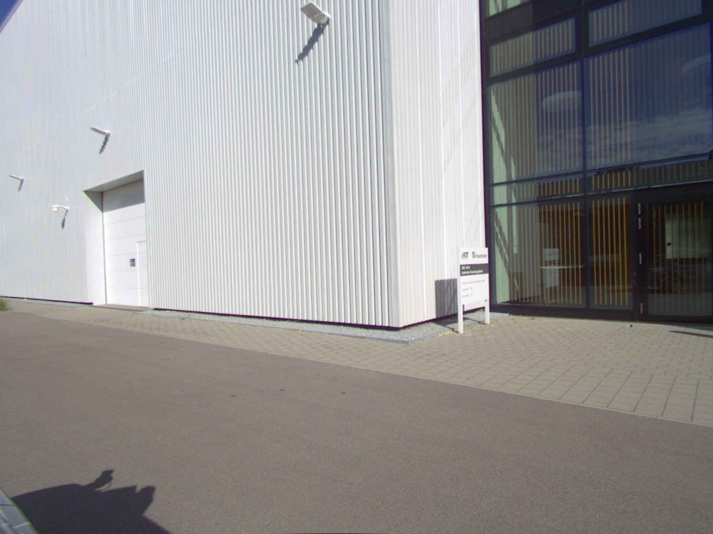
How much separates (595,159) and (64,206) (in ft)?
62.9

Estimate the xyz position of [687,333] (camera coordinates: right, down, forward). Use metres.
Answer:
(5.38, 1.04, 7.48)

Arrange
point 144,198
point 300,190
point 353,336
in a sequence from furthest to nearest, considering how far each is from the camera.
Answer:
point 144,198
point 300,190
point 353,336

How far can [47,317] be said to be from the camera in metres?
13.8

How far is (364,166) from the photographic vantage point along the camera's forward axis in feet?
27.0

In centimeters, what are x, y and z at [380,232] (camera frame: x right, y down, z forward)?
(43, -60, 804)

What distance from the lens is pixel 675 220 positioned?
8552 mm

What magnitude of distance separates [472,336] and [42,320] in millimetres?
12842

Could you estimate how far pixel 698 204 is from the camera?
8.32m

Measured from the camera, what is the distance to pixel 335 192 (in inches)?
341

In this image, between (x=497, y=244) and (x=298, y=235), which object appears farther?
(x=497, y=244)

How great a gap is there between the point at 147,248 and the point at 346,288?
31.3ft

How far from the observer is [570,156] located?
9632 mm

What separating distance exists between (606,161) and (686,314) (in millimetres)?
3572

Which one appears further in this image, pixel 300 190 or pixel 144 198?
pixel 144 198

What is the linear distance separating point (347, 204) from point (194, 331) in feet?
14.0

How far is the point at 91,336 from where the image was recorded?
941 centimetres

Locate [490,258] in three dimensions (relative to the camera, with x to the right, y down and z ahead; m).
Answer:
(2.62, -0.15, 8.85)

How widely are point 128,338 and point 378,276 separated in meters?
5.23

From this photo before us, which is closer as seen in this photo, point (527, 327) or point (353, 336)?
point (353, 336)

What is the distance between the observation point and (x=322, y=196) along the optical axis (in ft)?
29.2

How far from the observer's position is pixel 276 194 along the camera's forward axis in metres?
9.76

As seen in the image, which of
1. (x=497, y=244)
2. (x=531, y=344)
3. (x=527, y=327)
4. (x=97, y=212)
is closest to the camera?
(x=531, y=344)
